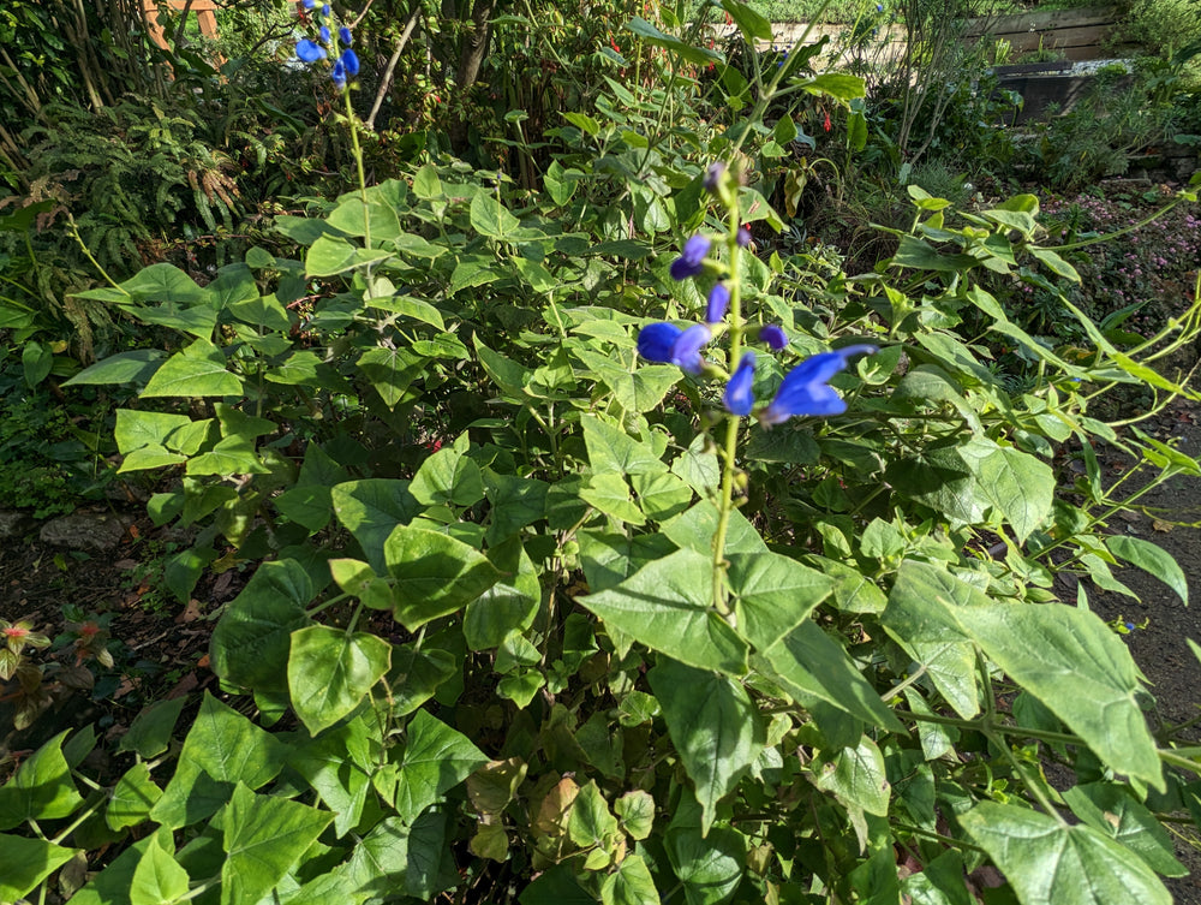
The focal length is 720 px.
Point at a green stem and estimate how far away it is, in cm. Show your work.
Position in the image: (732, 433)
Endpoints: (721, 613), (735, 195)
Size in pixels = sqrt((735 - 721)^2 + (613 - 195)^2) = 418 px
True size ≈ 18.0 cm
Distance from the camera = focal length * true size / size in pixels = 720 * 18.0 / 418 = 31.0 cm
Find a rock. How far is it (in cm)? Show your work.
Position in the image: (85, 531)
Endpoints: (41, 533), (124, 530)
Size in pixels = sqrt((124 - 41)^2 + (533 - 530)^2) = 83 px
True size ≈ 12.3 cm
Distance from the camera = focal length * true size / size in pixels = 720 * 12.3 / 83 = 106.7 cm
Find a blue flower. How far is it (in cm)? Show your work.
Position in the image: (811, 387)
Endpoints: (763, 423), (867, 345)
Size in pixels = sqrt((867 - 763)^2 + (423 - 345)^2) = 130 px
True size ≈ 5.3 cm
Distance from the camera = focal length * true size / size in pixels = 720 * 5.3 / 130 = 29.4 cm
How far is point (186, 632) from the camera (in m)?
0.907
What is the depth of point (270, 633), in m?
0.403
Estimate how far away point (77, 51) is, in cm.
142.5
